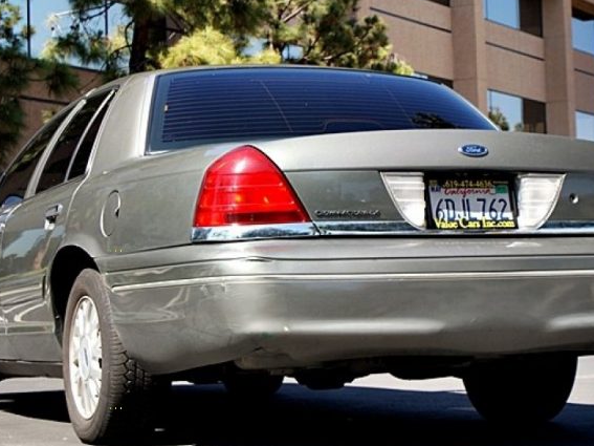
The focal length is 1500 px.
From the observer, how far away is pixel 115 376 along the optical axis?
6.23 m

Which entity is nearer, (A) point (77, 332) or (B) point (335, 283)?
(B) point (335, 283)

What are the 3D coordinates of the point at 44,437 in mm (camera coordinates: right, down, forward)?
(-1200, 1016, 7158)

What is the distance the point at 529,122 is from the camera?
51.9 m

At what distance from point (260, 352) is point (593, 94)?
5188cm

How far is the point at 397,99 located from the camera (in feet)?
22.9

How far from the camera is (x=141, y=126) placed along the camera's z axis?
21.6ft

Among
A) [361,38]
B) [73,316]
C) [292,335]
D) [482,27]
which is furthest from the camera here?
[482,27]

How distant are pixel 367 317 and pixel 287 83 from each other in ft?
5.31

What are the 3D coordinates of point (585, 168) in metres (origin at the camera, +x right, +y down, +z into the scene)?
(1.19, -0.23, 6.18)

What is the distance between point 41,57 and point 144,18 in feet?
7.03

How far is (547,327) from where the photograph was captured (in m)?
5.84

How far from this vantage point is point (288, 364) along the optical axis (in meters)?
5.69

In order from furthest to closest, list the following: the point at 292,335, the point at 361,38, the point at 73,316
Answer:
the point at 361,38 → the point at 73,316 → the point at 292,335

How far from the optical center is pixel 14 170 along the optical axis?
8.47 metres

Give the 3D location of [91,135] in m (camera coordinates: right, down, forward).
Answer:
(-0.98, -0.42, 7.16)

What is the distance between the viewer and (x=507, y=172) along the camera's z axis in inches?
235

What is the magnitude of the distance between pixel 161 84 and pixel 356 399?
3.19 m

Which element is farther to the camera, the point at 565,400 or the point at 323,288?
the point at 565,400

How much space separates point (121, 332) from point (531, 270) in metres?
1.71

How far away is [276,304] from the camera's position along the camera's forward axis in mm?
5531

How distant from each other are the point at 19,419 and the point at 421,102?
9.60ft

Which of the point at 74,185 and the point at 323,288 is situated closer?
the point at 323,288
